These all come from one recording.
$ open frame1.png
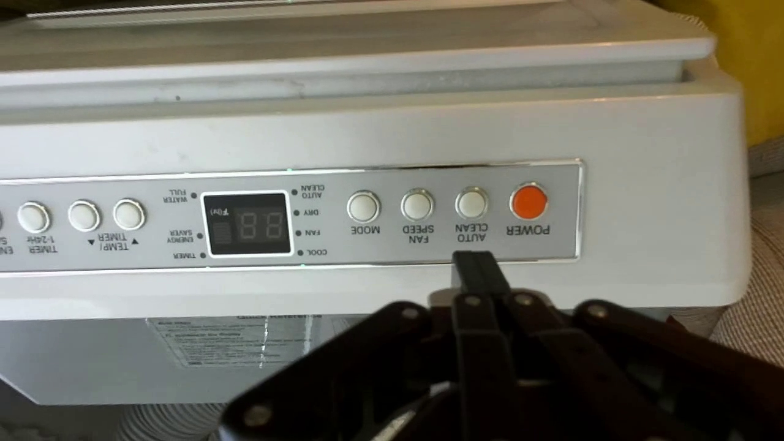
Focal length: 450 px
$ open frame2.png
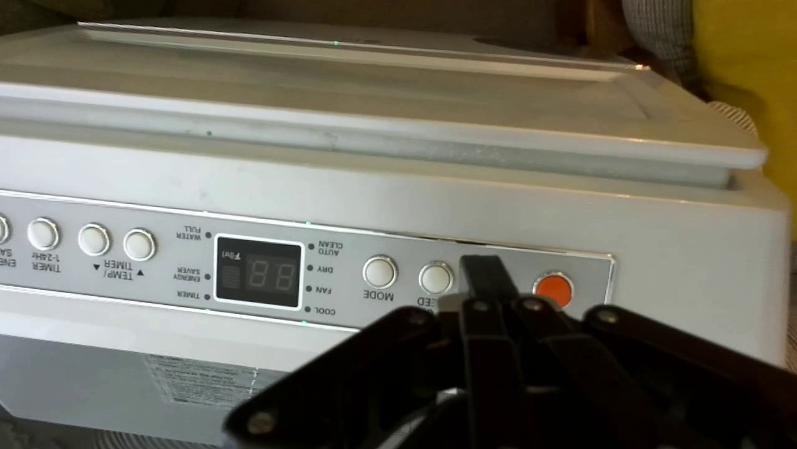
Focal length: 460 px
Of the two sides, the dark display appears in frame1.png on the left.
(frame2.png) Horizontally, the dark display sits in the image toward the left.
